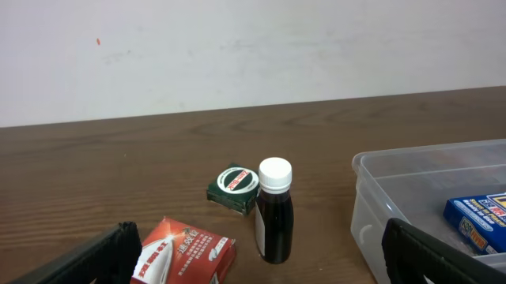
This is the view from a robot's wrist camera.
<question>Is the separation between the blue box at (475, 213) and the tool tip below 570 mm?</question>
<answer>yes</answer>
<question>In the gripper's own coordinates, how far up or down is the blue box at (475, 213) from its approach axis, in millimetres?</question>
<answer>113 down</answer>
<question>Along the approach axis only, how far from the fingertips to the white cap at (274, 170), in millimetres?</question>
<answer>121</answer>
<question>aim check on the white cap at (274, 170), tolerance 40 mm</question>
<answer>no</answer>
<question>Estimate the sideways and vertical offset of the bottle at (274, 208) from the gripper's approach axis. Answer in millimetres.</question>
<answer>19 right; 86 down</answer>
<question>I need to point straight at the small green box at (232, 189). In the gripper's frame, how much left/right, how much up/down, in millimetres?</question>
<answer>29 left; 130 down</answer>
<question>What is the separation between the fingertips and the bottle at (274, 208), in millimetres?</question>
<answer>144</answer>
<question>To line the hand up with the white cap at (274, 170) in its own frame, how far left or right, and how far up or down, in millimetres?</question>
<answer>18 right; 49 down</answer>
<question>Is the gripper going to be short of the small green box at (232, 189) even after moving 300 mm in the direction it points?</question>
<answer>no</answer>
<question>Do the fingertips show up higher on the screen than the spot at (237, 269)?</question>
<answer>yes</answer>
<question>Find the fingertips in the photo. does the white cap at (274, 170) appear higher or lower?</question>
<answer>higher</answer>
